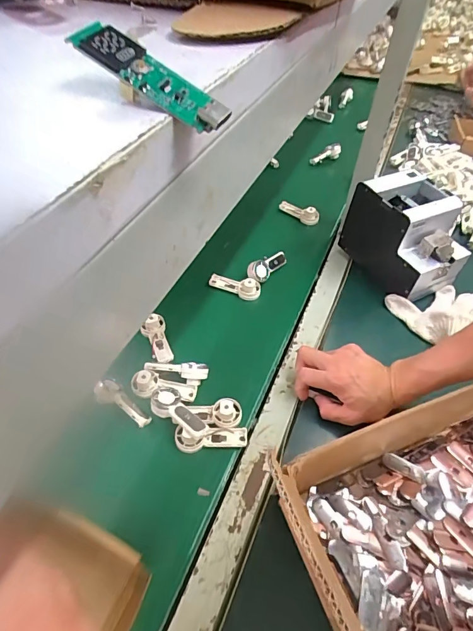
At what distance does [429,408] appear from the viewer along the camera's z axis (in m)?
0.416

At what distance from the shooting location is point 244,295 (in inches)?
27.53

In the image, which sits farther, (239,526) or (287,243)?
(287,243)

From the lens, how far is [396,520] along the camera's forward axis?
429 millimetres

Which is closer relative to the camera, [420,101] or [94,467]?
[94,467]

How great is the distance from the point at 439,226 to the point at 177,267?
0.656 metres

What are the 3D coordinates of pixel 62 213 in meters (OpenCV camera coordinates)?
(-0.037, -0.022, 0.084)

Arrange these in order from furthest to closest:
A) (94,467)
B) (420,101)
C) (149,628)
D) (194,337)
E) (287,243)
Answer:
(420,101) → (287,243) → (194,337) → (94,467) → (149,628)

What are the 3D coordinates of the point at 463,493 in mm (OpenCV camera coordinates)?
(260, 203, 451)

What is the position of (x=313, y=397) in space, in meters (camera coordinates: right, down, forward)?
(0.110, 0.118, 0.564)

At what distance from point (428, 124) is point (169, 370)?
3.913 ft

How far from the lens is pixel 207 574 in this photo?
1.385ft

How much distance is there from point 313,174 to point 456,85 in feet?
2.853

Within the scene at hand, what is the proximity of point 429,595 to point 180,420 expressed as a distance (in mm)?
324

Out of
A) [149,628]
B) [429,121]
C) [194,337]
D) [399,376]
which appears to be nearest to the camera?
[149,628]

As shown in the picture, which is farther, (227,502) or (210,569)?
(227,502)

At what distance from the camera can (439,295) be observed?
27.77 inches

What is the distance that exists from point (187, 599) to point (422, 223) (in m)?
0.609

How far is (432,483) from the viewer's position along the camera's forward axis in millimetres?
457

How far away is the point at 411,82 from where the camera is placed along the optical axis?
4.961ft

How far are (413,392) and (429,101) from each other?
131.3cm

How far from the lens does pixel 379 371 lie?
0.536m

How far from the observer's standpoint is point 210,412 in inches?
21.62
